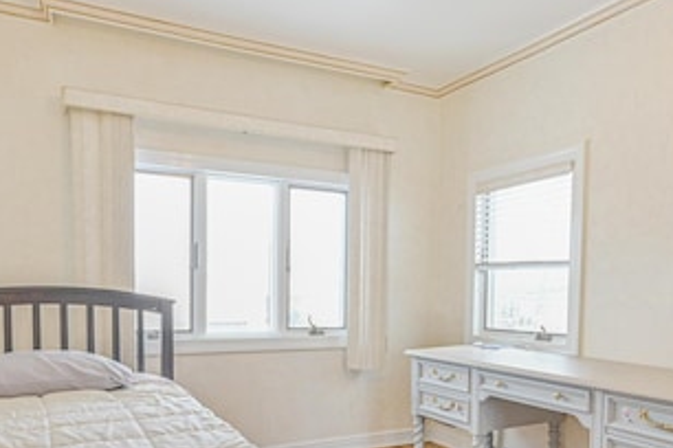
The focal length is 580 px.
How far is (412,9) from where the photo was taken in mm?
3109

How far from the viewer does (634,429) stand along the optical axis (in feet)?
6.70

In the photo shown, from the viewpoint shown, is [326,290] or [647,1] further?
[326,290]

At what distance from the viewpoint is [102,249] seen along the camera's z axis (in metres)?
3.04

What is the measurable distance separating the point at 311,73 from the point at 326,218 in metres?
0.88

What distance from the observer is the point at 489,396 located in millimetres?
2751

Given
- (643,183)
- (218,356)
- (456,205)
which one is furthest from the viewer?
(456,205)

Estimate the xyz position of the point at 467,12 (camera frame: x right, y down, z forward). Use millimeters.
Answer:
(650, -1019, 3126)

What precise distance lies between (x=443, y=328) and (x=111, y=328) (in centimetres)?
218

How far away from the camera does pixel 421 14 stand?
316 centimetres

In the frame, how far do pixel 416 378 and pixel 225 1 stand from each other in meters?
2.19

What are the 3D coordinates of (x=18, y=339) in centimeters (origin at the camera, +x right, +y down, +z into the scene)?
(-160, 59, 286)

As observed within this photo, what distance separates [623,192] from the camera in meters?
2.86

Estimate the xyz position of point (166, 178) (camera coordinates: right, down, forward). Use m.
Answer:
(-0.97, -0.23, 3.39)

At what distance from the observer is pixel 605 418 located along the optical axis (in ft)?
7.06

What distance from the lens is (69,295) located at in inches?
114

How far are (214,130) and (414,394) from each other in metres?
1.90

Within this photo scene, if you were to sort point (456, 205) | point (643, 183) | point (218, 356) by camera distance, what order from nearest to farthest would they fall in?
point (643, 183), point (218, 356), point (456, 205)

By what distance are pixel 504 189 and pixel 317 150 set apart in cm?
118

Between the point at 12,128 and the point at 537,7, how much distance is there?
8.72 ft

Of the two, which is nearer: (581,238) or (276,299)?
(581,238)

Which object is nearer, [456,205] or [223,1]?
[223,1]

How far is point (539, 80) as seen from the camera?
11.3 ft
